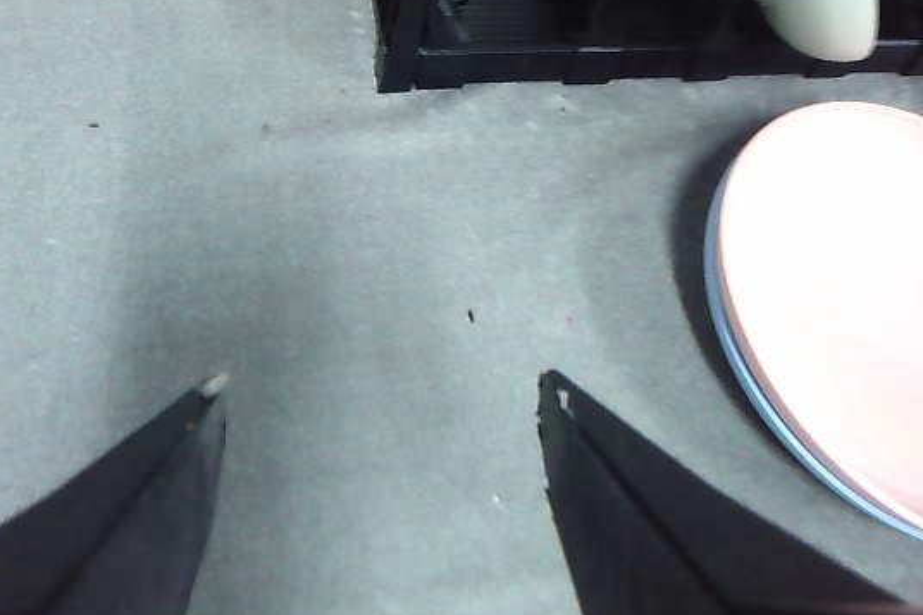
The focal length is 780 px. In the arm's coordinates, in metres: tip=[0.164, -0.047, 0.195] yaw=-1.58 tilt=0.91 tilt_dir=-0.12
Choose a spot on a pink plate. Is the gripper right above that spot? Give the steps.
Pink plate: pixel (822, 202)
Where the gripper would land: (313, 557)
Gap right in the image ≈ 0.239 m
Gap up in the image ≈ 0.161 m
Image right, in the arm's axes = (cos(yaw), sin(yaw)) = (cos(-1.58), sin(-1.58)) = (-0.009, -1.000)
Image up, in the arm's axes = (-sin(yaw), cos(yaw)) = (1.000, -0.009)
Move = gap right × image right + gap up × image up = 0.239 × (-0.009, -1.000) + 0.161 × (1.000, -0.009) = (0.159, -0.240) m
Goal = tip + move = (0.164, -0.047) + (0.159, -0.240) = (0.323, -0.287) m
Length of the move = √(0.159² + (-0.240)²) = 0.288 m
Lined up (within 0.02 m)? 0.288 ≥ 0.02, so no
